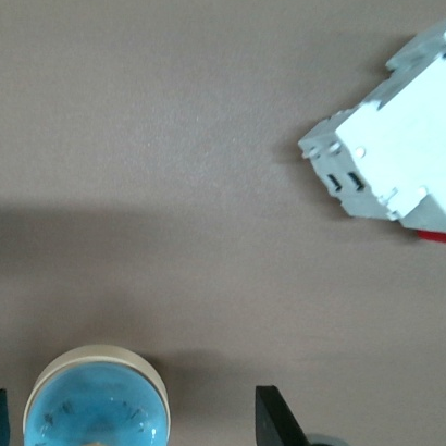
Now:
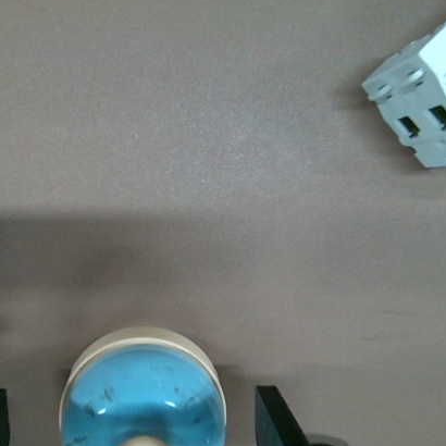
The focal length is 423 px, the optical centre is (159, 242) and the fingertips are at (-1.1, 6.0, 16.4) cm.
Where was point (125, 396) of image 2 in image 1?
[80, 408]
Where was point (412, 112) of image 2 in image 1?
[336, 172]
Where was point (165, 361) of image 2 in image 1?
[117, 378]
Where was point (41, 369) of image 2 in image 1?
[9, 379]
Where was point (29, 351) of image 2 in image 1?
out of view
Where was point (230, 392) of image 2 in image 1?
[175, 389]
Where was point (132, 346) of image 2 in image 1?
[89, 363]
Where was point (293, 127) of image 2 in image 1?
[239, 175]
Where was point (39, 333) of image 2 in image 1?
[8, 348]
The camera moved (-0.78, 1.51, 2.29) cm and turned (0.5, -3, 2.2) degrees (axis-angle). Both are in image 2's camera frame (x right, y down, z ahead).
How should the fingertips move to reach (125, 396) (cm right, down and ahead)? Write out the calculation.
Same point in image 1: (80, 408)
Lens distortion: small
With the camera's turn undone = (80, 408) rotated by (-0.5, 3, -2.2) degrees = (109, 413)
Disparity in y = 413 - 396 = 17 px
Pixels from centre = 413 - 242 = 171 px
Depth = (focal length * move down - pixels from centre * move ahead) / disparity = (423 * 1.51 - 171 * 2.29) / 17 = (638.73 - 391.59) / 17 = 247.14 / 17 = 14.5 cm
Right of the camera = (x - centre x) * depth / focal length = (125 - 159) * 14.5 / 423 = -1.2 cm
Down from the camera = (y - centre y) * depth / focal length = (396 - 242) * 14.5 / 423 = 5.3 cm
Offset = (right, down, depth) - fingertips = (-1.2, 5.3, 14.5) - (-1.1, 6.0, 16.4) = (-0.1, -0.7, -1.9) cm
Would the fingertips close on that exact spot? yes
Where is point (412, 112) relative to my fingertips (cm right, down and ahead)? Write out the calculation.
Same point in image 1: (336, 172)
Lens distortion: small
With the camera's turn undone = (336, 172) rotated by (-0.5, 3, -2.2) degrees = (359, 167)
Disparity in y = 167 - 112 = 55 px
Pixels from centre = 167 - 242 = -75 px
Depth = (focal length * move down - pixels from centre * move ahead) / disparity = (423 * 1.51 - (-75) * 2.29) / 55 = (638.73 - (-171.75)) / 55 = 810.48 / 55 = 14.7 cm
Right of the camera = (x - centre x) * depth / focal length = (412 - 159) * 14.7 / 423 = 8.8 cm
Down from the camera = (y - centre y) * depth / focal length = (112 - 242) * 14.7 / 423 = -4.5 cm
Offset = (right, down, depth) - fingertips = (8.8, -4.5, 14.7) - (-1.1, 6.0, 16.4) = (9.9, -10.5, -1.7) cm
Would the fingertips close on that exact spot? no
